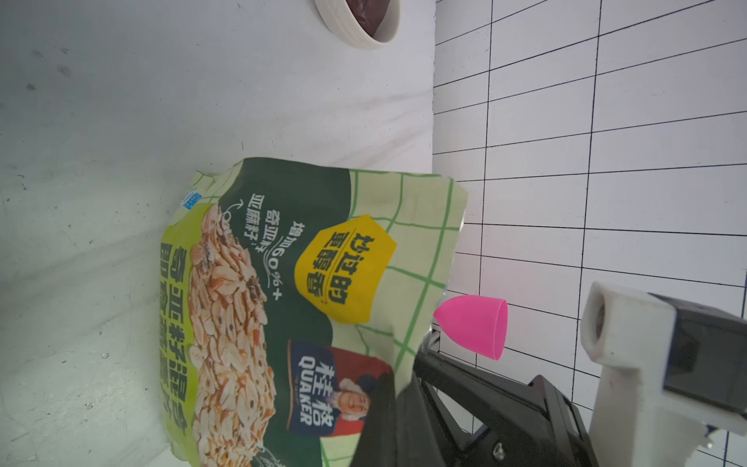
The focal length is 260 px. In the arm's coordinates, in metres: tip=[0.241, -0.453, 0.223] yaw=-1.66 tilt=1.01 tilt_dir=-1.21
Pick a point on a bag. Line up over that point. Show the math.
Bag: at (307, 257)
Where the gripper would land: (181, 289)
Offset right in the picture ~ -0.008 m (measured in the arm's xy plane; from this camera angle, the point appears right of the landing spot)
Offset up in the picture ~ 0.041 m
Picture right, in the arm's axes = (cos(yaw), sin(yaw)) = (cos(-1.66), sin(-1.66)) = (-0.089, -0.996)
Picture up, in the arm's axes = (-sin(yaw), cos(yaw)) = (0.996, -0.089)
Move = offset right * picture right + offset up * picture up = -0.008 * (-0.089, -0.996) + 0.041 * (0.996, -0.089) = (0.042, 0.004) m
Target = tip + move = (0.241, -0.453) + (0.042, 0.004) = (0.283, -0.449) m
Length of the move = sqrt(0.042**2 + 0.004**2) = 0.042 m
Lined up to begin with (within 0.02 m)? 0.042 >= 0.02, so no
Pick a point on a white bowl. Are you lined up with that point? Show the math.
White bowl: at (341, 21)
Where the gripper would land: (181, 289)
Offset right in the picture ~ 0.127 m
Offset up in the picture ~ 0.232 m
Picture right, in the arm's axes = (cos(yaw), sin(yaw)) = (cos(-1.66), sin(-1.66)) = (-0.089, -0.996)
Picture up, in the arm's axes = (-sin(yaw), cos(yaw)) = (0.996, -0.089)
Move = offset right * picture right + offset up * picture up = 0.127 * (-0.089, -0.996) + 0.232 * (0.996, -0.089) = (0.220, -0.147) m
Target = tip + move = (0.241, -0.453) + (0.220, -0.147) = (0.461, -0.600) m
Length of the move = sqrt(0.220**2 + (-0.147)**2) = 0.265 m
Lined up (within 0.02 m)? 0.265 >= 0.02, so no
